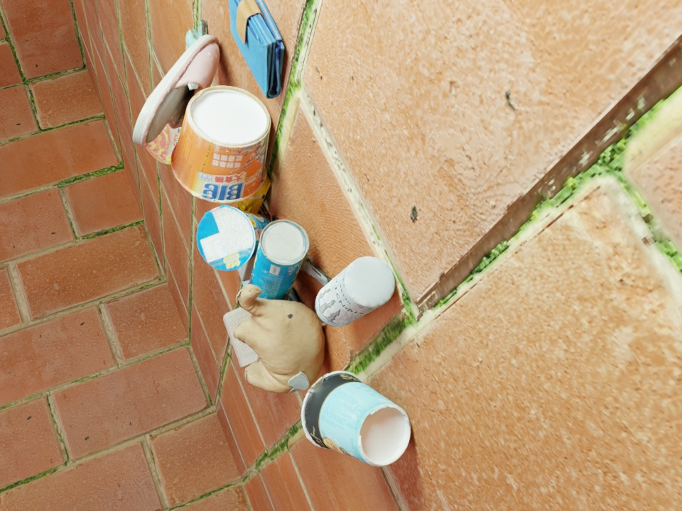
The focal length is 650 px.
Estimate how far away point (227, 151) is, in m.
0.906
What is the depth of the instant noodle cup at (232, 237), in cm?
102.1
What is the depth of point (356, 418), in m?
0.789
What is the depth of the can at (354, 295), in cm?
77.7
